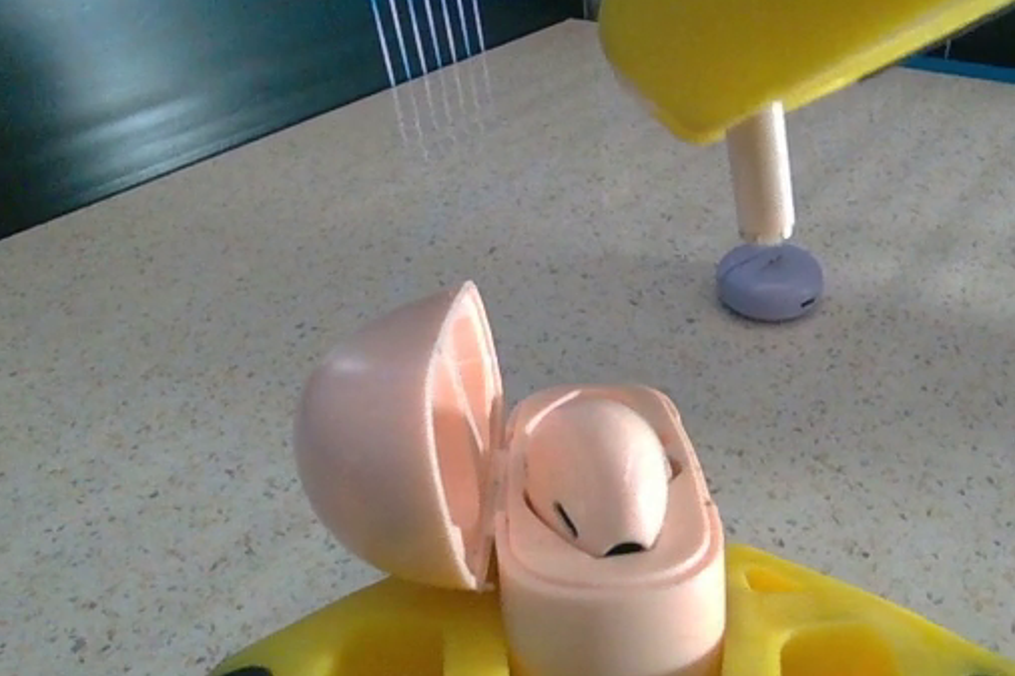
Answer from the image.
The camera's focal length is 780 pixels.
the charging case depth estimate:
2.3 inches
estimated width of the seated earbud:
0.5 inches
